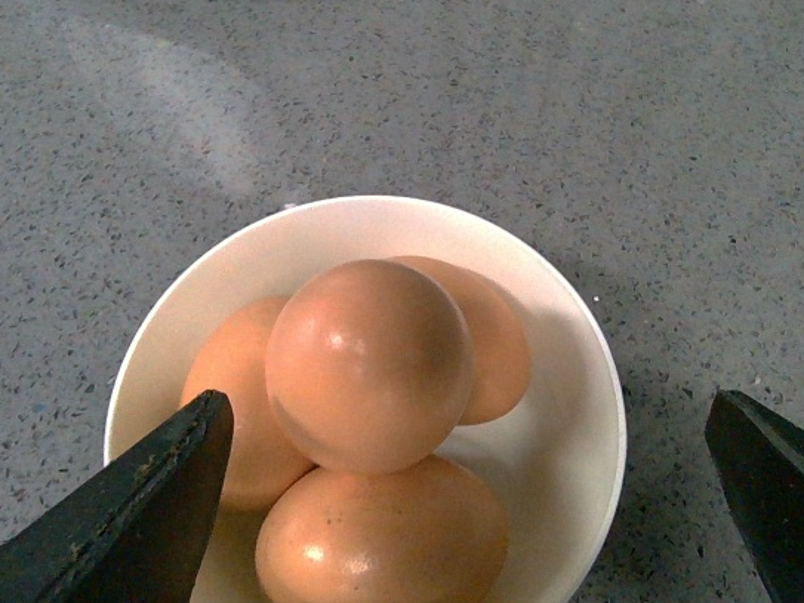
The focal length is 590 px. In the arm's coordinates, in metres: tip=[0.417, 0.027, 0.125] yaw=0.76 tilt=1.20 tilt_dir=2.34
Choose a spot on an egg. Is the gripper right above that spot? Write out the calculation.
Egg: pixel (406, 545)
Spot straight below the gripper: (445, 482)
Error right in the picture ≈ -0.009 m
Error up in the picture ≈ -0.014 m
Picture right, in the arm's axes = (cos(yaw), sin(yaw)) = (cos(0.76), sin(0.76)) = (0.725, 0.689)
Picture up, in the arm's axes = (-sin(yaw), cos(yaw)) = (-0.689, 0.725)
Move = error right × picture right + error up × picture up = -0.009 × (0.725, 0.689) + (-0.014) × (-0.689, 0.725) = (0.003, -0.016) m
New position = tip + move = (0.417, 0.027) + (0.003, -0.016) = (0.420, 0.011) m
Length of the move = √(0.003² + (-0.016)²) = 0.016 m
Lined up (within 0.02 m)? 0.016 < 0.02, so yes
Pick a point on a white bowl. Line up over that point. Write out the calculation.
White bowl: pixel (551, 457)
Spot straight below the gripper: (445, 482)
Error right in the picture ≈ 0.027 m
Error up in the picture ≈ 0.013 m
Picture right, in the arm's axes = (cos(yaw), sin(yaw)) = (cos(0.76), sin(0.76)) = (0.725, 0.689)
Picture up, in the arm's axes = (-sin(yaw), cos(yaw)) = (-0.689, 0.725)
Move = error right × picture right + error up × picture up = 0.027 × (0.725, 0.689) + 0.013 × (-0.689, 0.725) = (0.011, 0.028) m
New position = tip + move = (0.417, 0.027) + (0.011, 0.028) = (0.428, 0.055) m
Length of the move = √(0.011² + 0.028²) = 0.030 m
Lined up to begin with (within 0.02 m)? 0.030 ≥ 0.02, so no
